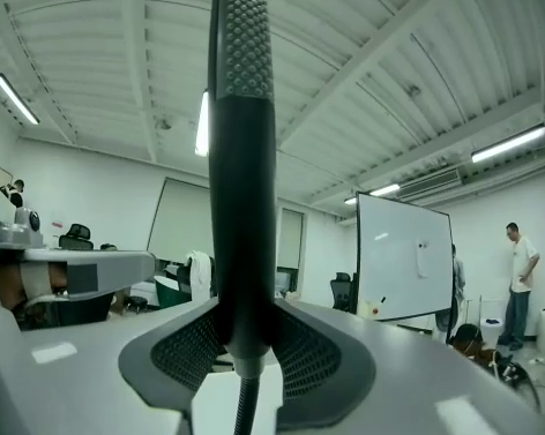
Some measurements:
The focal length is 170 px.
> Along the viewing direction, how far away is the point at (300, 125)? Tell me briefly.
Close to 6.0 feet.
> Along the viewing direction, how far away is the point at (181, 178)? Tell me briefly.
Close to 10.4 feet.
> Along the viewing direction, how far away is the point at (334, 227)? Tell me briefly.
Close to 14.9 feet.
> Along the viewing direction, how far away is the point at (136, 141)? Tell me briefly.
Close to 7.8 feet.
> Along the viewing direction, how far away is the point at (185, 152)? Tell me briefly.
Close to 9.0 feet.
